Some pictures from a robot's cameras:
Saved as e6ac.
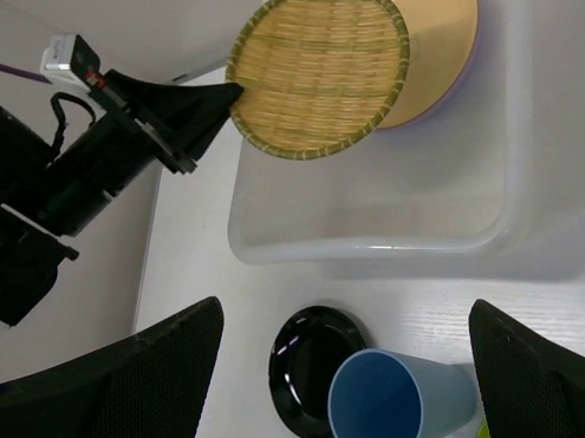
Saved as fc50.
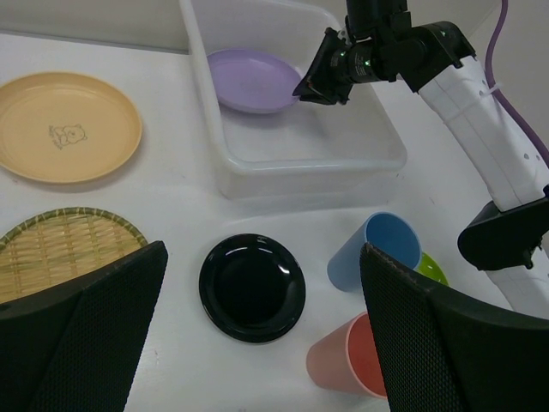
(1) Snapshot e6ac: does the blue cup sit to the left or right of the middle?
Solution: Right.
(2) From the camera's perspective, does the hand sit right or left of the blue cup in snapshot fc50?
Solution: Left.
